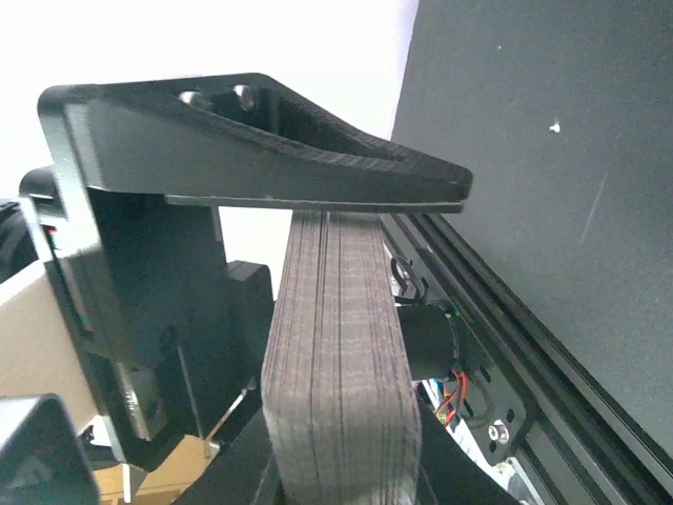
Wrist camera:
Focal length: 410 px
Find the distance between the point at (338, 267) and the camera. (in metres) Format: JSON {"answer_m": 0.07}
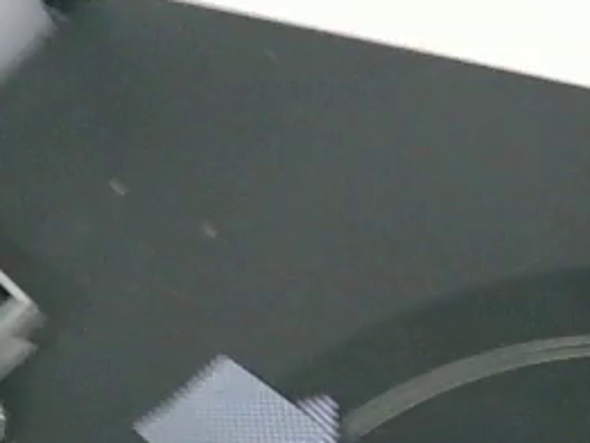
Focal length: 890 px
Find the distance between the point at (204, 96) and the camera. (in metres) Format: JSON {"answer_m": 0.63}
